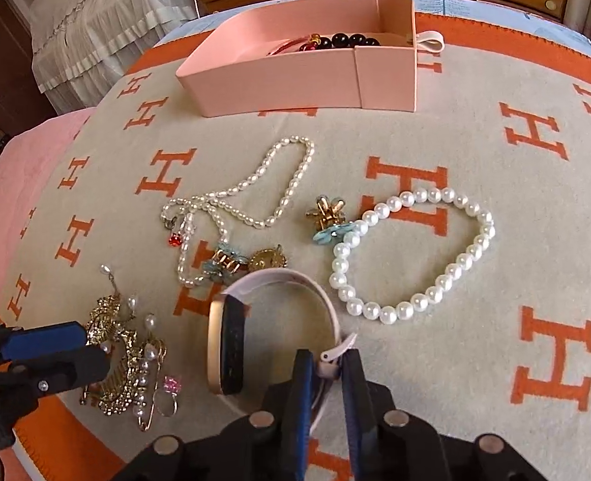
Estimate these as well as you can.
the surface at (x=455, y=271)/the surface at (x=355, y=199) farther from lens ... the surface at (x=355, y=199)
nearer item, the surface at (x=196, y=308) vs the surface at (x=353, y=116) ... the surface at (x=196, y=308)
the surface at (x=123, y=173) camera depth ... 243 millimeters
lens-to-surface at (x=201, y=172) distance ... 207 millimeters
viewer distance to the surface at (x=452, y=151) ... 162 millimeters
